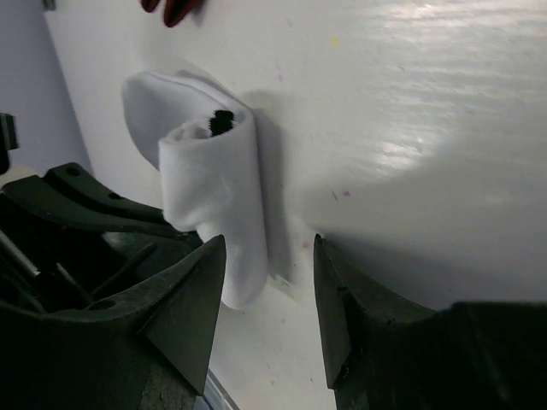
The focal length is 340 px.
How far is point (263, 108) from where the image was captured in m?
0.154

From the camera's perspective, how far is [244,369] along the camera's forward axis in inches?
11.46

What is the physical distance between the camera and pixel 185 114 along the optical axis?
0.202 m

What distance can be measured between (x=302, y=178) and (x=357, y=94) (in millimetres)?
47

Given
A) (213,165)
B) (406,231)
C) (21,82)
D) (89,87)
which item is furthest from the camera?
(21,82)

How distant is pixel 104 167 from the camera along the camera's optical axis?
524 millimetres

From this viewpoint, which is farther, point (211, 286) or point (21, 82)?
point (21, 82)

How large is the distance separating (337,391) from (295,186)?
0.087 metres

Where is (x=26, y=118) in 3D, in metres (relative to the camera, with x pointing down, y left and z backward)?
(-0.150, 0.446, -0.584)

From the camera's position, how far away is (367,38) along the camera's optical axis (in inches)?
4.01

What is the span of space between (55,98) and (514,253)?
72.3cm

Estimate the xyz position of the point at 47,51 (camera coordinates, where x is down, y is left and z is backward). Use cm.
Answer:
(-26.2, 40.2, -57.3)

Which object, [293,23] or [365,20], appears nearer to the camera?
[365,20]

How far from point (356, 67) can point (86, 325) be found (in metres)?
0.101

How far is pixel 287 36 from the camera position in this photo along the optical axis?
0.420ft

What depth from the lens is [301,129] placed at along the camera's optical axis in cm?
13.9

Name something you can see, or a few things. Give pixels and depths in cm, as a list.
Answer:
- roll (214, 184): 14.9 cm

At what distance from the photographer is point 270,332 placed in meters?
0.225
